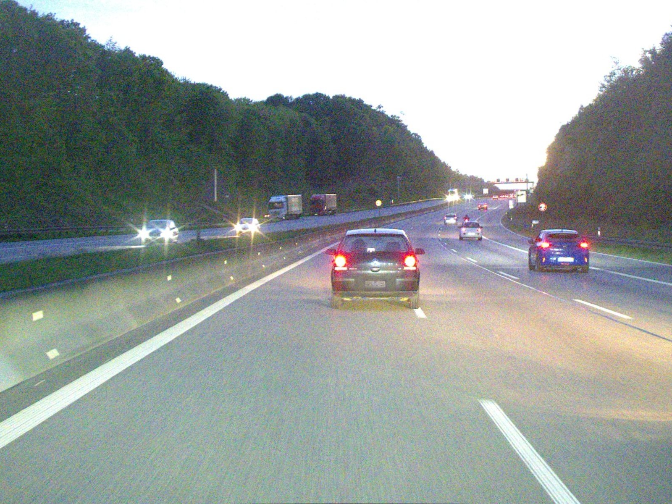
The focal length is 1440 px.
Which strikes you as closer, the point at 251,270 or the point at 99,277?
the point at 99,277

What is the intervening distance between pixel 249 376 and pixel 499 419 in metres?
3.71

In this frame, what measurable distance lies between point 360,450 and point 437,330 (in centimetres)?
1096

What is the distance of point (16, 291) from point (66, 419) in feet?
12.4

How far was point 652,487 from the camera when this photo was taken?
843 cm

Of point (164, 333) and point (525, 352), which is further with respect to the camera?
point (164, 333)

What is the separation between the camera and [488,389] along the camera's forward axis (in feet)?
43.8

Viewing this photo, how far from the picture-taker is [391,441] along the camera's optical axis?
33.4 feet

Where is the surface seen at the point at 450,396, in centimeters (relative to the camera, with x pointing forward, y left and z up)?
(1281, -102, -128)

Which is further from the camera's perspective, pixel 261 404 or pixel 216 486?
pixel 261 404

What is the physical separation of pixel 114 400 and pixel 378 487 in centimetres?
449

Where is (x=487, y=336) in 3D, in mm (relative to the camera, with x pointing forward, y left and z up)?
(19644, -2073, -1143)

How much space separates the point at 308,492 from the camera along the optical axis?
818 cm

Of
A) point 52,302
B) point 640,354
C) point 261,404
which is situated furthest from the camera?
point 640,354

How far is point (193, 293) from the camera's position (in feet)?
86.0

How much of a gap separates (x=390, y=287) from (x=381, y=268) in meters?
0.37

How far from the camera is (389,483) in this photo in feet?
27.9

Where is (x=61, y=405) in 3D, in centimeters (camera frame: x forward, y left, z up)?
(1185, 225, -125)

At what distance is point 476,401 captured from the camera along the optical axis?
12.4 meters

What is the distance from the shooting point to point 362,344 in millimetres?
18073

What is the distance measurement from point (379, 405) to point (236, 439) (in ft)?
7.49

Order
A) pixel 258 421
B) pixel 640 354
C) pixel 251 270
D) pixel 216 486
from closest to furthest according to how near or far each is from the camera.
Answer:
pixel 216 486 < pixel 258 421 < pixel 640 354 < pixel 251 270

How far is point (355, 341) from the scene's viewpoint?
60.5 ft
